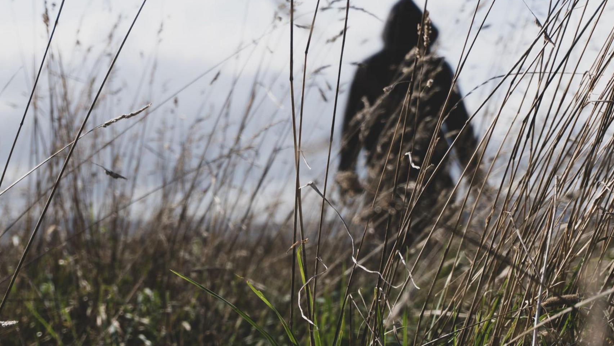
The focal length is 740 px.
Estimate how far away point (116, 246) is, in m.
3.092
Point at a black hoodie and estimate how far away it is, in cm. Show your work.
Location: (397, 89)
Opposite edges: (391, 157), (417, 7)
Span in the image = √((417 − 391)² + (157 − 7)²) = 152 px
True span ≈ 80.1 cm
Distance = focal length × true span ÷ span in the image = 740 × 80.1 ÷ 152 = 390.0 cm
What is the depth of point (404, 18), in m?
3.957
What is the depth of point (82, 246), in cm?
302.2
